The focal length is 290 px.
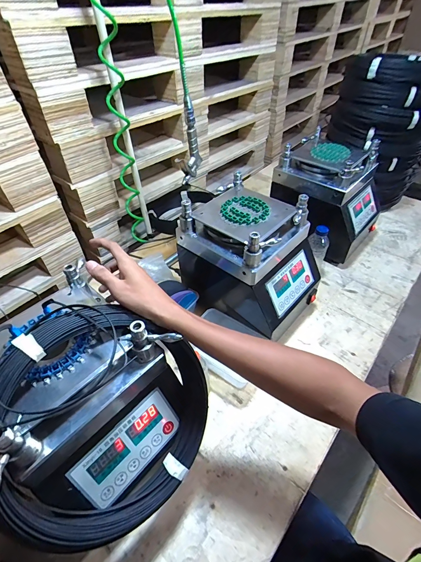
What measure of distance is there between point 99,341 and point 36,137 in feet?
2.260

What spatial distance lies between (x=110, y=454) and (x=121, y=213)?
767 mm

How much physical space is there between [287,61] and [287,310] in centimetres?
120.5

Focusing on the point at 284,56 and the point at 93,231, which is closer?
the point at 93,231

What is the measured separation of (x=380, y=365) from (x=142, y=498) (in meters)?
1.453

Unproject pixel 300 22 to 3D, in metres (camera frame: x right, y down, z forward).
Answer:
(0.474, -1.355, 1.514)

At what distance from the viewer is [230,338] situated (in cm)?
38.4

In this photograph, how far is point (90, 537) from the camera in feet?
1.110

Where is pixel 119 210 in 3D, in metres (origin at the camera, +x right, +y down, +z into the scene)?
(-0.309, -0.238, 0.973)

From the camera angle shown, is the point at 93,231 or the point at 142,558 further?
the point at 93,231

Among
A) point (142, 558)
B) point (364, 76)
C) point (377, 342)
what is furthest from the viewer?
point (364, 76)

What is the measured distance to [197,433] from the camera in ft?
1.440

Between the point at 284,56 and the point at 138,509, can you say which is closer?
the point at 138,509

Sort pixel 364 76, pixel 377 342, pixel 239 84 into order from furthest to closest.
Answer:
pixel 239 84, pixel 364 76, pixel 377 342

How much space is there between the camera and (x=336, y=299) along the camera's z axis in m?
0.808

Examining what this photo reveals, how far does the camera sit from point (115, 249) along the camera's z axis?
1.436 ft

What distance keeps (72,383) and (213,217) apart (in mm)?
401

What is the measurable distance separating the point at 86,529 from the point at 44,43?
89.7 cm

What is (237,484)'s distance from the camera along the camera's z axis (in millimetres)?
506

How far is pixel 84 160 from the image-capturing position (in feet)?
2.650

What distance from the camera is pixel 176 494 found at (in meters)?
0.492

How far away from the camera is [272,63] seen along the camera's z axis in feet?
3.961

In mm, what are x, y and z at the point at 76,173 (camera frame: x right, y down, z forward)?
(-377, -302, 810)
